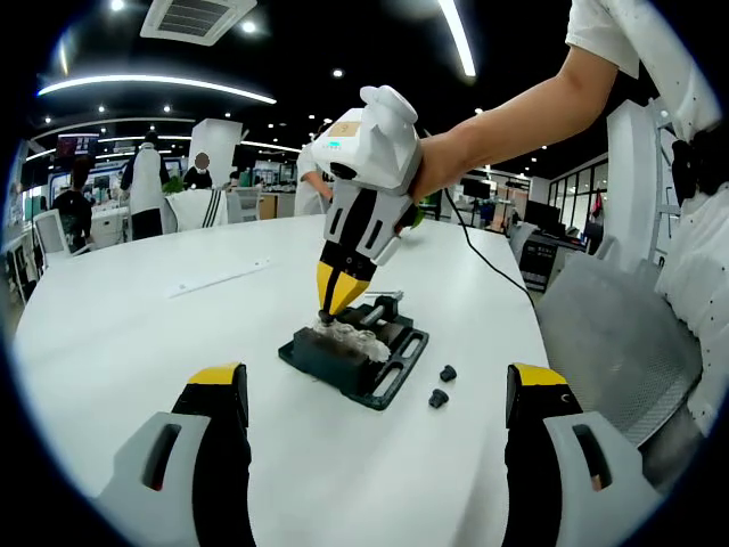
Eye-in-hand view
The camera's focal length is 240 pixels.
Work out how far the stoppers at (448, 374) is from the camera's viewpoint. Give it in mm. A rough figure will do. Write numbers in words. Two hundred forty millimetres.
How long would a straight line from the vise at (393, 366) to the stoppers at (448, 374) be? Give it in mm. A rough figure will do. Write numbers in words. Sixty-three millimetres.
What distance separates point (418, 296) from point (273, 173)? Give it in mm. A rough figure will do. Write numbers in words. Five thousand five hundred sixty-one millimetres.
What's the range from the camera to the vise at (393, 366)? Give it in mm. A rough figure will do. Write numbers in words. Two hundred fifty-seven millimetres.
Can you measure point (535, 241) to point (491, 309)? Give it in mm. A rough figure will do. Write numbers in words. Two thousand four hundred ninety millimetres.
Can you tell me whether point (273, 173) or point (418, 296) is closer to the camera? Point (418, 296).
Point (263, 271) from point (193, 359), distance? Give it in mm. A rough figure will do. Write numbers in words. Three hundred thirteen millimetres.
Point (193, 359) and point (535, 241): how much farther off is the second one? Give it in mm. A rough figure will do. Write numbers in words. Two thousand eighty-three millimetres.
